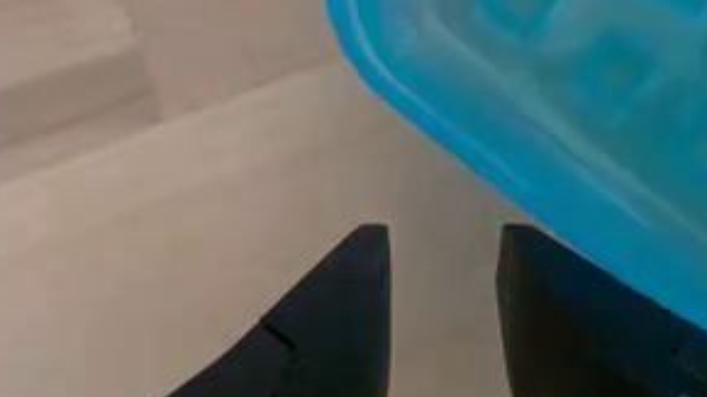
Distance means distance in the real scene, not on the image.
distance between the point at (52, 249) and the point at (447, 344) ... 67 millimetres
distance between the point at (325, 276) and the point at (683, 113) ... 65 millimetres
distance between the point at (532, 42) and the point at (1, 368) ... 102 millimetres
the point at (683, 113) distance from viewpoint ... 119 millimetres
depth of the point at (52, 249) ... 132 millimetres
the point at (325, 276) camera depth ... 89 millimetres
the point at (532, 42) camera depth ... 119 millimetres
